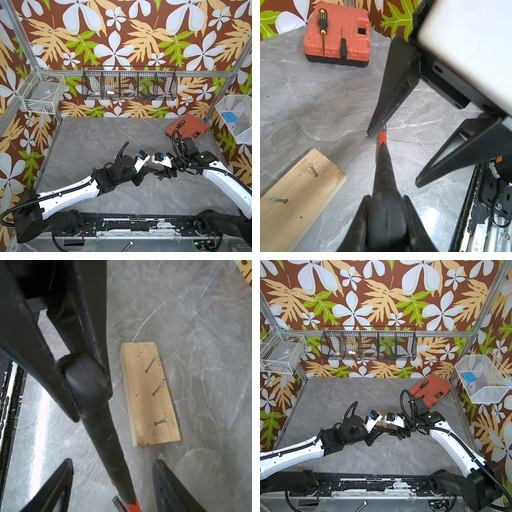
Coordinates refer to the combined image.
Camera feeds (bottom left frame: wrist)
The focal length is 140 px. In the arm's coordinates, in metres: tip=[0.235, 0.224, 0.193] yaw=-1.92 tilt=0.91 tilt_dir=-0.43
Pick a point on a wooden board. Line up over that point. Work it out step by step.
Wooden board: pixel (149, 399)
Going straight down, the gripper lands at: (111, 465)
Gap right in the image ≈ 0.084 m
Gap up in the image ≈ 0.099 m
Image right, in the arm's axes = (cos(yaw), sin(yaw)) = (cos(-1.92), sin(-1.92)) = (-0.342, -0.940)
Image up, in the arm's axes = (-sin(yaw), cos(yaw)) = (0.940, -0.342)
Move = gap right × image right + gap up × image up = 0.084 × (-0.342, -0.940) + 0.099 × (0.940, -0.342) = (0.064, -0.113) m
Goal = tip + move = (0.235, 0.224) + (0.064, -0.113) = (0.299, 0.111) m
Distance to move = √(0.064² + (-0.113)²) = 0.130 m
Lined up to begin with (within 0.02 m)? 0.130 ≥ 0.02, so no
